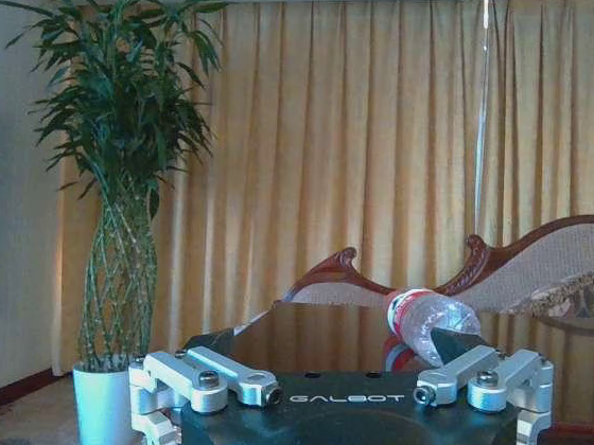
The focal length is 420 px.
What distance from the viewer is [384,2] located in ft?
8.037

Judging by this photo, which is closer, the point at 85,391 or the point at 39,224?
the point at 85,391

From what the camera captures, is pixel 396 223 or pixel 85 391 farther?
pixel 396 223

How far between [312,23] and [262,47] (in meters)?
0.324

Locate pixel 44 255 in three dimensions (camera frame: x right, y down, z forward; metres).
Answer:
(-1.492, 0.199, 2.501)

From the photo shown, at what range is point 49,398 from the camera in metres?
2.273

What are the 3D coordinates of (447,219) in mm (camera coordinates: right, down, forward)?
(844, -14, 2312)

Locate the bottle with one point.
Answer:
(431, 321)

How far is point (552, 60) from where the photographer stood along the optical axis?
2.333 metres

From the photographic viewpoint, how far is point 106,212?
5.894ft

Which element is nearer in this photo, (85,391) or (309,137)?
(85,391)

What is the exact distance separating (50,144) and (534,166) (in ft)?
9.207

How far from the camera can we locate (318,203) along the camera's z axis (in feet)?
7.988

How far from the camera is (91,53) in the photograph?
181.1cm

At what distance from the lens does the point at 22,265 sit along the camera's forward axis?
2.355m

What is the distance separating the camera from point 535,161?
7.594 feet

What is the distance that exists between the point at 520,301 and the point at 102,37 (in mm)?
2085

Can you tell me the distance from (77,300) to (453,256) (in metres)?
2.223
